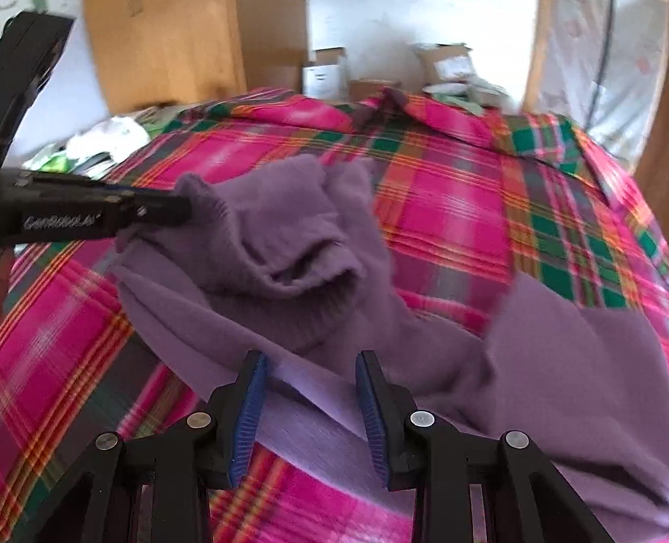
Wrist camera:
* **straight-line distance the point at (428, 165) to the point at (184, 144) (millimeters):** 315
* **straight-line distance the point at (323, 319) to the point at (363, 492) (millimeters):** 86
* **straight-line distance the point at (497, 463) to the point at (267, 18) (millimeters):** 1236
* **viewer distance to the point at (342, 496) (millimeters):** 126
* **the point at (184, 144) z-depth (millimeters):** 374
